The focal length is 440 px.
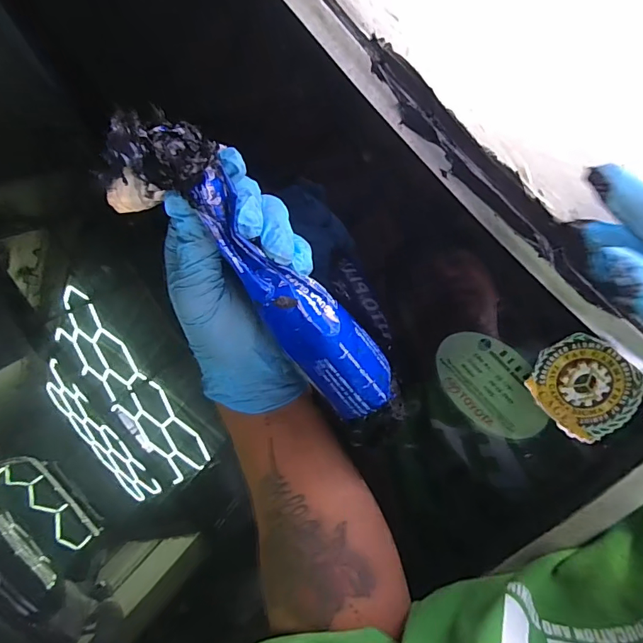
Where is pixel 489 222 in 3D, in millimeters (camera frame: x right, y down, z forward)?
(107, -65, 281)

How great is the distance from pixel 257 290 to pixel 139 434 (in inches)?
56.07

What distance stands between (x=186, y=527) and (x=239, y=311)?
57.89 inches

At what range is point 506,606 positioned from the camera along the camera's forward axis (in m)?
0.264

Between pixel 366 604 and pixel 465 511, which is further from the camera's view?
pixel 465 511

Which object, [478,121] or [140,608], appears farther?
[140,608]

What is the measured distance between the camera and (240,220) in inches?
8.04

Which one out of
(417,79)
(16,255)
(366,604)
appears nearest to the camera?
(417,79)

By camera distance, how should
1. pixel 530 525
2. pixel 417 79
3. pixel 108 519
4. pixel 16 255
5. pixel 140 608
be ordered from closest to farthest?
pixel 417 79, pixel 530 525, pixel 16 255, pixel 140 608, pixel 108 519

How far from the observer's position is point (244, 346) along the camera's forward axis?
0.253 metres

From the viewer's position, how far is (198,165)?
0.602 feet

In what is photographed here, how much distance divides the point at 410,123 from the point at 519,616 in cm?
29.6

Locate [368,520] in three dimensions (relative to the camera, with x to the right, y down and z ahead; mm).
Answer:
(30, 129, 306)

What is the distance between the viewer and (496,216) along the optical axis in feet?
0.911

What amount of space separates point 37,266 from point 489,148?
4.717ft

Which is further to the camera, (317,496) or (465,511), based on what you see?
(465,511)

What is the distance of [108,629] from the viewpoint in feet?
4.348

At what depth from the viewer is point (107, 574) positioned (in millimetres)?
1455

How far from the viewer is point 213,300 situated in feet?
0.751

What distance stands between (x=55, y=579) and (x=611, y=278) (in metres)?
1.656

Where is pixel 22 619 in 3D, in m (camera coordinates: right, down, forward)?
(-0.825, 0.811, 1.284)

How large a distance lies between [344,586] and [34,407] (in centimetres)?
138.2

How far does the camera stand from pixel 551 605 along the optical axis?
0.291 meters
